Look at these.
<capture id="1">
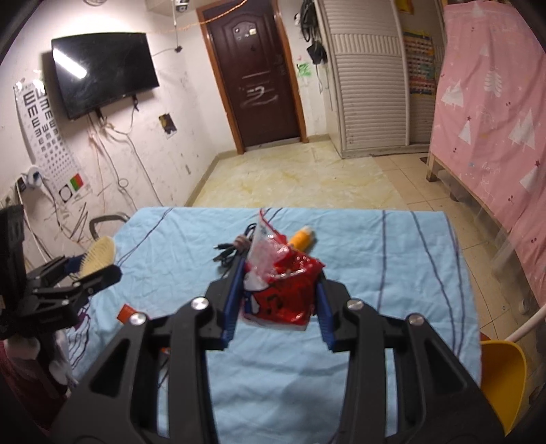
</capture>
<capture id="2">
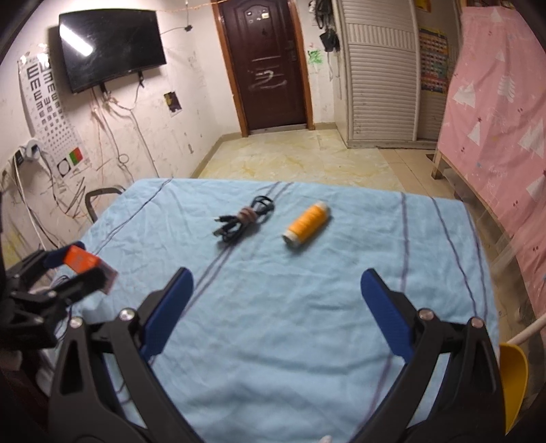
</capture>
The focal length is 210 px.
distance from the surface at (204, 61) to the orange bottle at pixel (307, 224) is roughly 2.58m
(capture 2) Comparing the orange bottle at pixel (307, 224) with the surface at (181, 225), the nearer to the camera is the orange bottle at pixel (307, 224).
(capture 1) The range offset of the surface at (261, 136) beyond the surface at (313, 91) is 0.43m.
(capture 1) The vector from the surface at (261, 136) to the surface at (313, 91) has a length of 0.85m.
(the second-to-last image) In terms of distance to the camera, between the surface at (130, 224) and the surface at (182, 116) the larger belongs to the surface at (182, 116).
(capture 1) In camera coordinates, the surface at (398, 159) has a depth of 1.76m.
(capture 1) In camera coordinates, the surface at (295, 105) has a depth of 2.22m.
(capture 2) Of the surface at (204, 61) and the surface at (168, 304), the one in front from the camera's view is the surface at (168, 304).
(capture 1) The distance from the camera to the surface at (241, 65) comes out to 1.97m.
